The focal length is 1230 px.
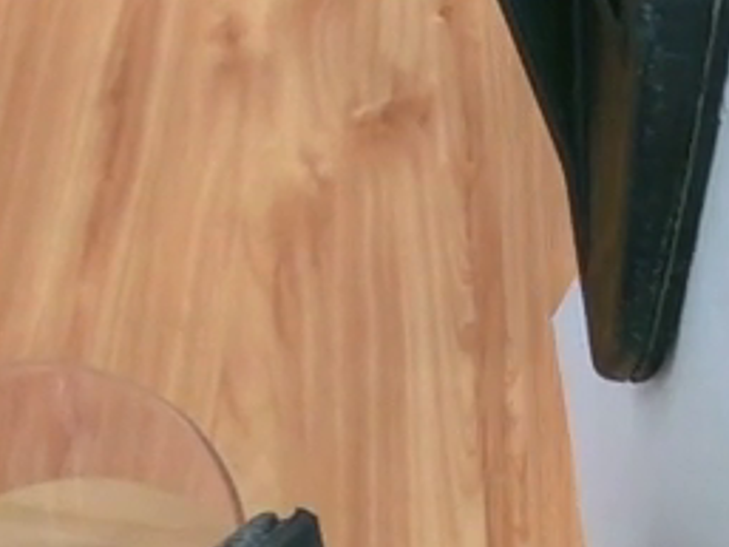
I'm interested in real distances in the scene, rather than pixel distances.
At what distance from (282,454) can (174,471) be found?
0.196 meters

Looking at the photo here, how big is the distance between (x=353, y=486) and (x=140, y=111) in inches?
9.69

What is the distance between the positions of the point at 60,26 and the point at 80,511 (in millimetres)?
396

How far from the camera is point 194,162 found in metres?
0.644

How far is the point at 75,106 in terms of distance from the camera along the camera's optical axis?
2.195 ft

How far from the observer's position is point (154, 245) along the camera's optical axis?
2.017 ft

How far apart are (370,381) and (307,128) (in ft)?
0.517

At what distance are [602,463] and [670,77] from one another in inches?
2.30

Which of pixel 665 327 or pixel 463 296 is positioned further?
pixel 463 296

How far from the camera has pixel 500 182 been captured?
63.4cm

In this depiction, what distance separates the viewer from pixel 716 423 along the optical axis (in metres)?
0.127

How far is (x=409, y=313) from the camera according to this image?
58.7 cm

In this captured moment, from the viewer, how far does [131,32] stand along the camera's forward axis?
0.701 metres

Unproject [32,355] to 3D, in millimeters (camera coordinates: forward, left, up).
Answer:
(579, 150, -39)

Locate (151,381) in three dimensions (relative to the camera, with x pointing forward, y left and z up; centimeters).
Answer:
(56.8, 9.5, -5.0)

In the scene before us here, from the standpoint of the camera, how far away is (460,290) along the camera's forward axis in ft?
1.949

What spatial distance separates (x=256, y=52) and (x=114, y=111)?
0.083m

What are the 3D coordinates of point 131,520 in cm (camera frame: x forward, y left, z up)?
(37.2, 6.9, -7.5)

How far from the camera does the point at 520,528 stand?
519 mm

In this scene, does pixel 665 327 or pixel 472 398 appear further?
pixel 472 398
